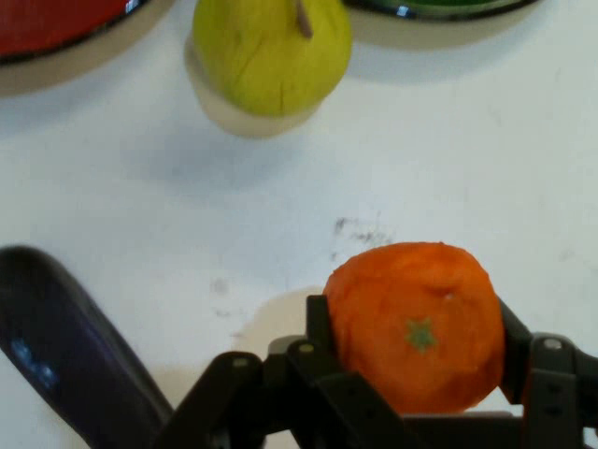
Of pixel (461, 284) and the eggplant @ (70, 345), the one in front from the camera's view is pixel (461, 284).
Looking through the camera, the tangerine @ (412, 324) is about 150 mm away.
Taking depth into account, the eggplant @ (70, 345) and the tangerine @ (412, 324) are 170 mm apart.
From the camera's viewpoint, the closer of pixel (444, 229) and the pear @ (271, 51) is the pear @ (271, 51).
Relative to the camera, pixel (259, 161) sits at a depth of 307 mm.
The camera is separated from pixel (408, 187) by 313 mm.
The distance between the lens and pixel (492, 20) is 334 mm.
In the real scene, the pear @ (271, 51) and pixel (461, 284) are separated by 142 mm, point to point.
